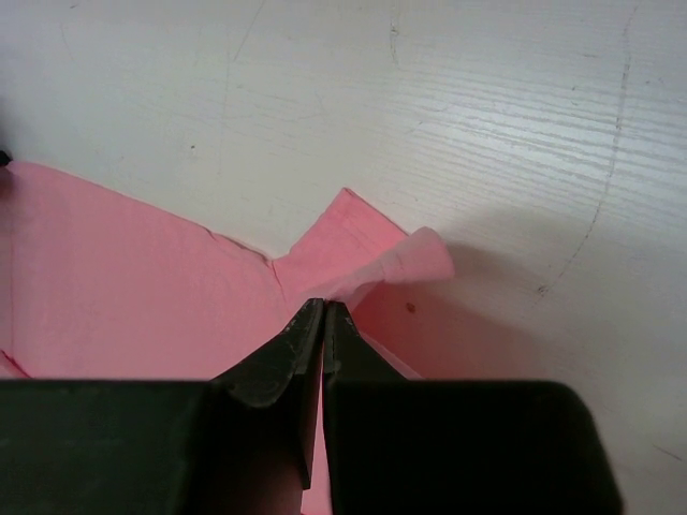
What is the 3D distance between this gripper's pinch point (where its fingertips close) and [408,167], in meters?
0.128

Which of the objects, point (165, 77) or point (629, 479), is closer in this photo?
point (629, 479)

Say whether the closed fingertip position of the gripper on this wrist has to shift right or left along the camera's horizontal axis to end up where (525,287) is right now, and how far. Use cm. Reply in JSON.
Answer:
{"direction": "right", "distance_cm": 10.3}

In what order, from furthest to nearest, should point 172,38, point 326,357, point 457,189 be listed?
point 172,38
point 457,189
point 326,357

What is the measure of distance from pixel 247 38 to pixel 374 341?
224 millimetres

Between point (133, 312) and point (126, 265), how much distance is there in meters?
0.045

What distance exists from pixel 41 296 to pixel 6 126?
0.194m

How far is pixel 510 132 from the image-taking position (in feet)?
0.710

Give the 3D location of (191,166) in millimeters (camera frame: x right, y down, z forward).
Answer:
(-120, -77, 330)

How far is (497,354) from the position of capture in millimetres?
234

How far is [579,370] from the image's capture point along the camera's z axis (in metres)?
0.215

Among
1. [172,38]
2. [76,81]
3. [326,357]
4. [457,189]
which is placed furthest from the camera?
[76,81]

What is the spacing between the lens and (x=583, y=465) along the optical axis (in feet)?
0.102

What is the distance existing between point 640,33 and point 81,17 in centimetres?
43.2

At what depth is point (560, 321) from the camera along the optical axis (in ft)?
0.709

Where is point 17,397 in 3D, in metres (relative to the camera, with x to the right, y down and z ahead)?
(-0.027, 0.011, 0.034)

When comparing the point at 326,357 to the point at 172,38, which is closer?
the point at 326,357

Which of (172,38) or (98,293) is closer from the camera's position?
(172,38)

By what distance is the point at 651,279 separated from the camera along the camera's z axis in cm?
19.5

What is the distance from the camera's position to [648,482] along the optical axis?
20.6 centimetres

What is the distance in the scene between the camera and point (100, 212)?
0.397m

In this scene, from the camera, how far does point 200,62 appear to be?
1.024ft

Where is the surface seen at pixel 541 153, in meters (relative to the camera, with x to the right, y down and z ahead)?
(0.100, -0.056, 0.211)

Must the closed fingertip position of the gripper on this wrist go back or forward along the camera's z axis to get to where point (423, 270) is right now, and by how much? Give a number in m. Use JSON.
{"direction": "forward", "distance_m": 0.097}

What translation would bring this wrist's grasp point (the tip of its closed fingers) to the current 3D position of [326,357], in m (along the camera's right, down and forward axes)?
(0.002, 0.005, -0.054)

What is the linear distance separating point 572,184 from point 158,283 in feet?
1.067

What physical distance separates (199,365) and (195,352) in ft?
0.037
